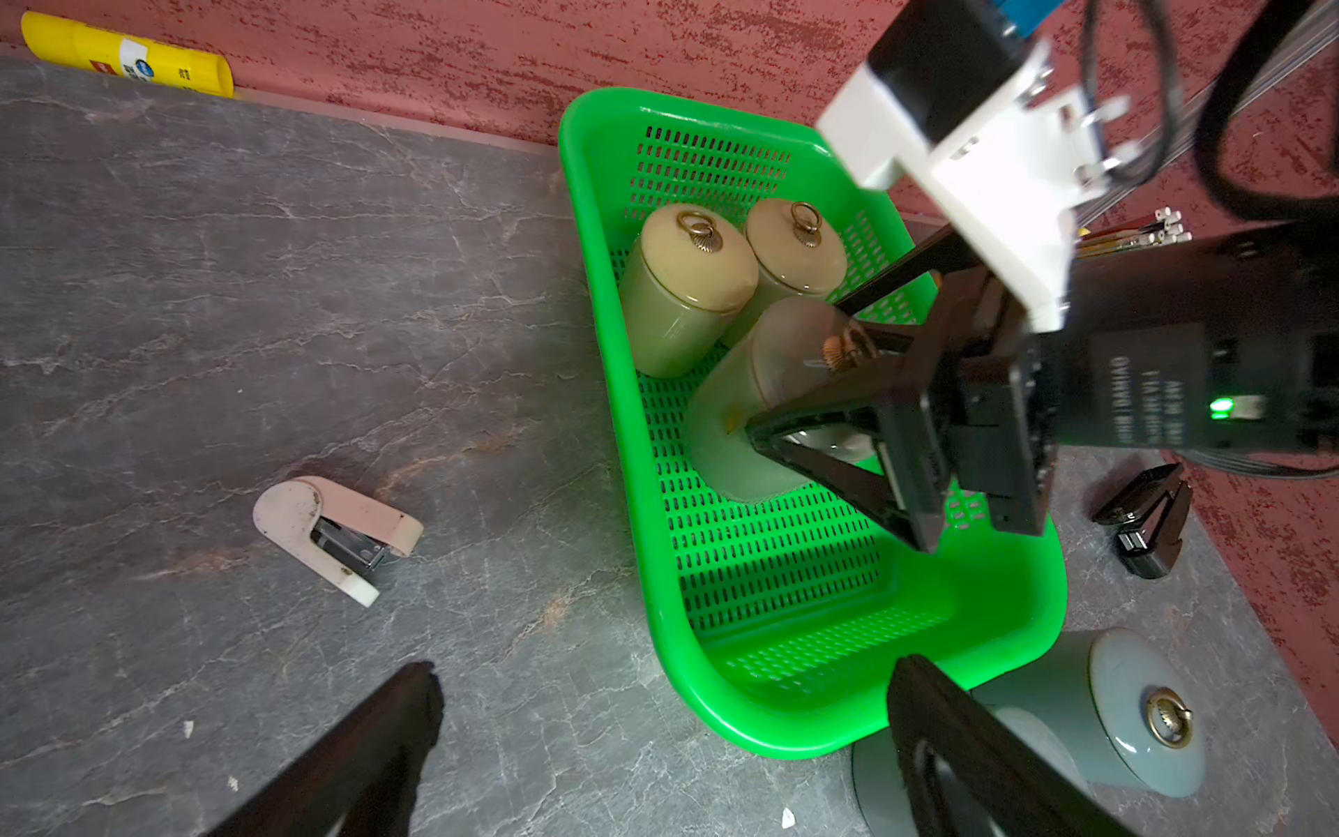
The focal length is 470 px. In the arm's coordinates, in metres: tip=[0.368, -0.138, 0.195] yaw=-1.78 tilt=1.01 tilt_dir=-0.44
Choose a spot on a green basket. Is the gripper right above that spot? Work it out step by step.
Green basket: at (788, 594)
Where the gripper would land: (543, 687)
Gap right in the picture ≈ 0.156 m
Gap up in the picture ≈ 0.051 m
Picture right, in the arm's axes = (cos(yaw), sin(yaw)) = (cos(-1.78), sin(-1.78)) = (-0.208, -0.978)
Picture up, in the arm's axes = (-sin(yaw), cos(yaw)) = (0.978, -0.208)
Move = gap right × picture right + gap up × picture up = 0.156 × (-0.208, -0.978) + 0.051 × (0.978, -0.208) = (0.017, -0.163) m
Target = tip + move = (0.368, -0.138) + (0.017, -0.163) = (0.385, -0.301) m
Distance to move = √(0.017² + (-0.163)²) = 0.164 m
Lined up (within 0.02 m)? 0.164 ≥ 0.02, so no
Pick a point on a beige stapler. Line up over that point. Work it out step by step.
Beige stapler: at (332, 527)
Where the gripper would land: (543, 687)
Gap right in the picture ≈ -0.112 m
Gap up in the picture ≈ 0.063 m
Picture right, in the arm's axes = (cos(yaw), sin(yaw)) = (cos(-1.78), sin(-1.78)) = (-0.208, -0.978)
Picture up, in the arm's axes = (-sin(yaw), cos(yaw)) = (0.978, -0.208)
Move = gap right × picture right + gap up × picture up = -0.112 × (-0.208, -0.978) + 0.063 × (0.978, -0.208) = (0.085, 0.096) m
Target = tip + move = (0.368, -0.138) + (0.085, 0.096) = (0.453, -0.042) m
Distance to move = √(0.085² + 0.096²) = 0.128 m
Lined up to begin with (within 0.02 m)? 0.128 ≥ 0.02, so no
